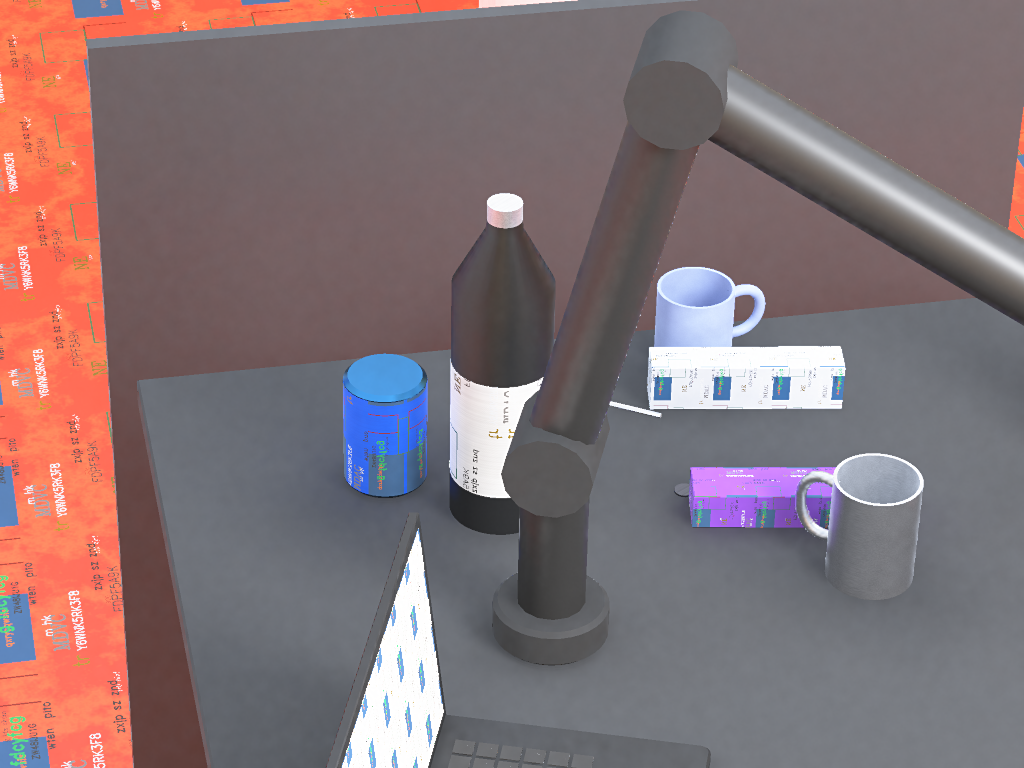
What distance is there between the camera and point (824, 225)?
329.7 cm

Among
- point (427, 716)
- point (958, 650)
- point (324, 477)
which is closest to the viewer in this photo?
point (427, 716)

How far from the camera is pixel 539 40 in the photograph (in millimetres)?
3104

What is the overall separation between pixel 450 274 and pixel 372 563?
1.950 feet

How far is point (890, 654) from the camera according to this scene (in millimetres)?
2618

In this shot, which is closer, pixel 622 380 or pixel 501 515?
pixel 501 515

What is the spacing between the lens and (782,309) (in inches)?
131.75

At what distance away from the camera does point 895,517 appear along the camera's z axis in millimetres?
2632

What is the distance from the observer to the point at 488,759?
8.132 ft

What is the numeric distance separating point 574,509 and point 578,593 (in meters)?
0.108

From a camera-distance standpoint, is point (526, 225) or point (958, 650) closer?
point (958, 650)

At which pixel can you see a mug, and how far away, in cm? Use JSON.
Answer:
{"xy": [701, 308], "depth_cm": 291.0}

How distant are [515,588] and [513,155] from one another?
67.8cm

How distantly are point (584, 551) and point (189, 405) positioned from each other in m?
0.499

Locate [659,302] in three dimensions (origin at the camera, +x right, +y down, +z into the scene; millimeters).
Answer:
(138, -76, 2935)

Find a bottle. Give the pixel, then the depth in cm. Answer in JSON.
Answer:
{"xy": [495, 361], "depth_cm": 264.4}

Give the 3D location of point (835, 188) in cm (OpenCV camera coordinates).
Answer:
(23.8, -14.4, 231.5)

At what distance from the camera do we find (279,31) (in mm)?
3044

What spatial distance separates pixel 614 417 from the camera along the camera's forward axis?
2898 mm
